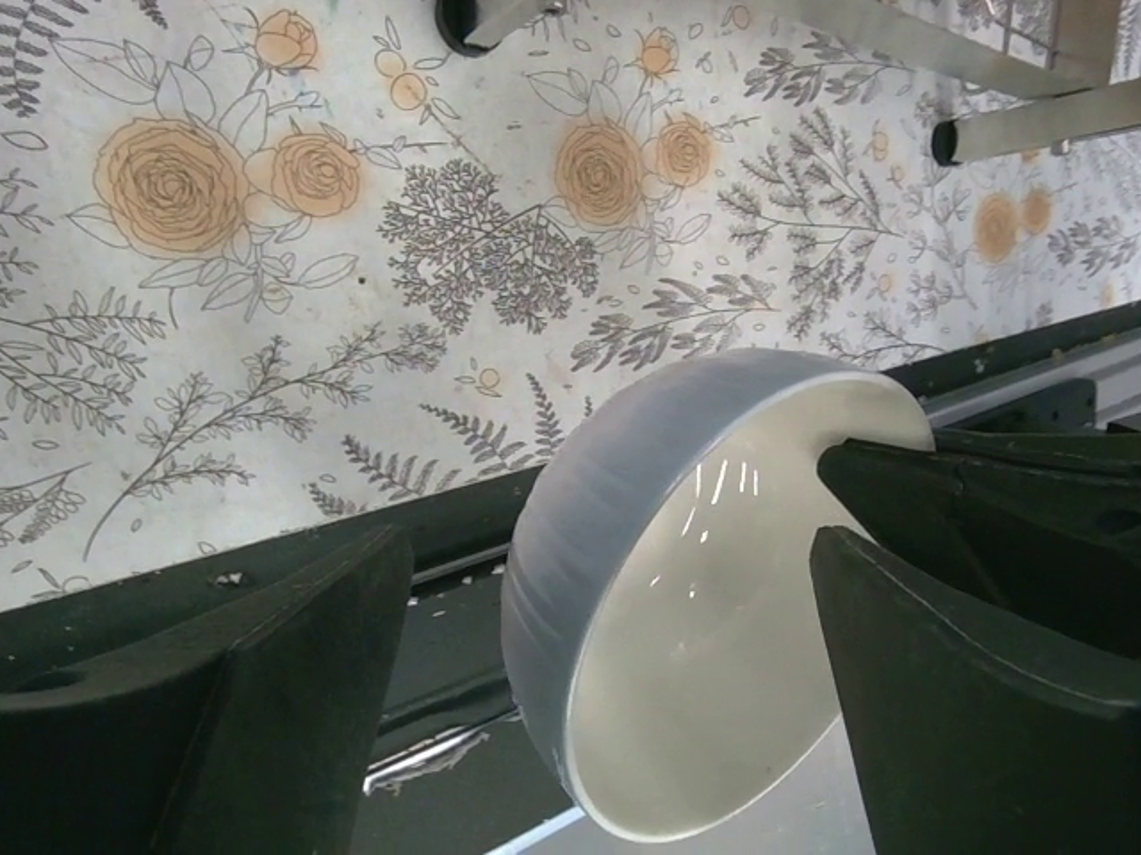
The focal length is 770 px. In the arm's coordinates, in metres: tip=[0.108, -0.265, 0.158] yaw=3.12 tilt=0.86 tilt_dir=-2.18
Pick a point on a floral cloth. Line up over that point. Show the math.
Floral cloth: at (289, 253)
Spot straight below the gripper: (390, 421)
Error right in the picture ~ -0.030 m
Error up in the picture ~ 0.057 m
Picture right, in the arm's axes = (cos(yaw), sin(yaw)) = (cos(3.12), sin(3.12)) = (-1.000, 0.022)
Picture up, in the arm's axes = (-sin(yaw), cos(yaw)) = (-0.022, -1.000)
Move = error right * picture right + error up * picture up = -0.030 * (-1.000, 0.022) + 0.057 * (-0.022, -1.000) = (0.029, -0.058) m
Goal = tip + move = (0.108, -0.265) + (0.029, -0.058) = (0.137, -0.323) m
Length of the move = sqrt(0.029**2 + (-0.058)**2) = 0.065 m
Lined up to begin with (within 0.02 m)? 0.065 >= 0.02, so no
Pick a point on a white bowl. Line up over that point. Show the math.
White bowl: at (662, 631)
Spot straight below the gripper: (390, 421)
Error right in the picture ~ 0.032 m
Error up in the picture ~ -0.039 m
Picture right, in the arm's axes = (cos(yaw), sin(yaw)) = (cos(3.12), sin(3.12)) = (-1.000, 0.022)
Picture up, in the arm's axes = (-sin(yaw), cos(yaw)) = (-0.022, -1.000)
Move = error right * picture right + error up * picture up = 0.032 * (-1.000, 0.022) + (-0.039) * (-0.022, -1.000) = (-0.031, 0.040) m
Goal = tip + move = (0.108, -0.265) + (-0.031, 0.040) = (0.077, -0.225) m
Length of the move = sqrt((-0.031)**2 + 0.040**2) = 0.051 m
Lined up to begin with (within 0.02 m)? 0.051 >= 0.02, so no
